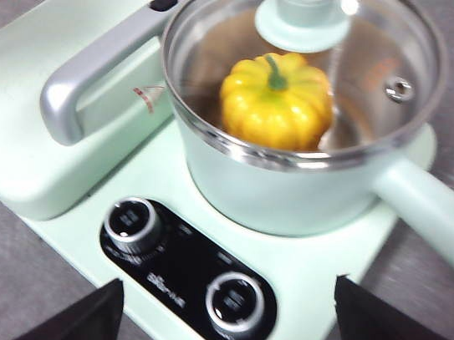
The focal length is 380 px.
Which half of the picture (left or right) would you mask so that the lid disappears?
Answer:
Right.
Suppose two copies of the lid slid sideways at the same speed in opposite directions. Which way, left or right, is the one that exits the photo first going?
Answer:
Right.
